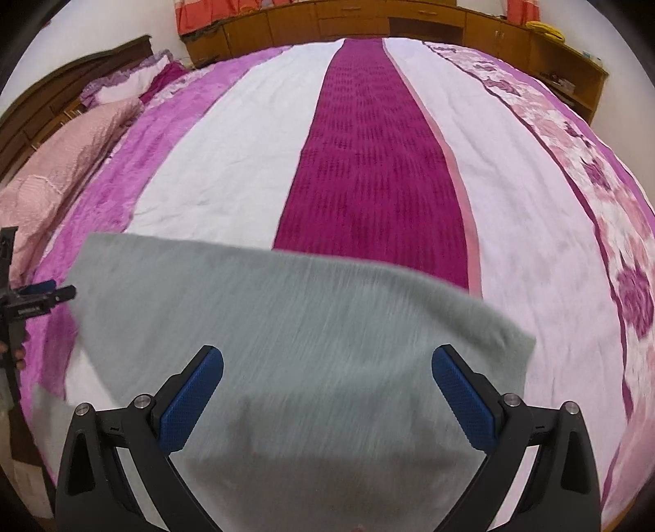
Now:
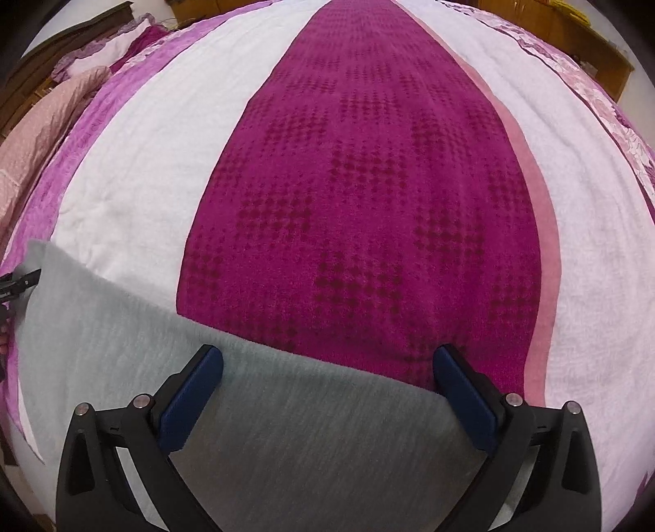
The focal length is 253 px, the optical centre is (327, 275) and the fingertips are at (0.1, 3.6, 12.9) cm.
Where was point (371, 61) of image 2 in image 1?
[371, 124]
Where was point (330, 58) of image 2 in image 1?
[345, 121]
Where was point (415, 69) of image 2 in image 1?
[397, 130]
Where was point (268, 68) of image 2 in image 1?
[306, 127]
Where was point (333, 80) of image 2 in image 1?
[349, 140]
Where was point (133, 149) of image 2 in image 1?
[215, 174]
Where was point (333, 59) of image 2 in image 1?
[348, 123]
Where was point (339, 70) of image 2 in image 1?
[352, 132]
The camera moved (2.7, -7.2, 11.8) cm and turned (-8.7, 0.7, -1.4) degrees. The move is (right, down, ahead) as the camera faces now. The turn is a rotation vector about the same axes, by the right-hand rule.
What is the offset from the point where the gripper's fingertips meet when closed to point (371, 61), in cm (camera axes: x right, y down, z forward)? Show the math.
Same point in image 1: (371, 124)
Lens distortion: too large to triangulate
Depth ~ 15.6 cm
Right of the camera ~ 3.8 cm
Down from the camera ~ -18.4 cm
Offset = (right, down, depth) - fingertips = (3.8, -18.4, 15.6) - (0.1, 3.6, 12.9) = (3.7, -22.0, 2.7) cm
Between the fingers? no
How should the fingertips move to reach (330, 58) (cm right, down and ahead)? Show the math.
Same point in image 1: (345, 121)
Lens distortion: too large to triangulate
Depth ~ 16.6 cm
Right of the camera ~ 0.2 cm
Down from the camera ~ -19.7 cm
Offset = (right, down, depth) - fingertips = (0.2, -19.7, 16.6) - (0.1, 3.6, 12.9) = (0.1, -23.3, 3.7) cm
Between the fingers? no
